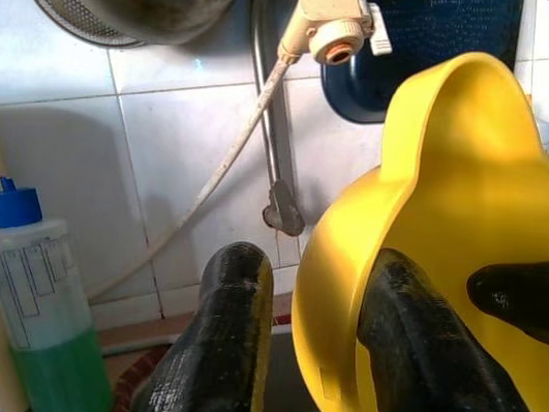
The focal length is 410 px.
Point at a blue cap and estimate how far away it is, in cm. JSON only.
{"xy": [17, 207], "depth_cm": 30.5}
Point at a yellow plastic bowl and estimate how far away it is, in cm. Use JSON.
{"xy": [469, 255], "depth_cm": 17.4}
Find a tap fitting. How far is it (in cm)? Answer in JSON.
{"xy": [330, 26], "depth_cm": 30.9}
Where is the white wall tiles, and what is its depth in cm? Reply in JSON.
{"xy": [108, 150], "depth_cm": 47.5}
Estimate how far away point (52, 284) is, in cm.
31.3
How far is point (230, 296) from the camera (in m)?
0.077
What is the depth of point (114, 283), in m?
0.505
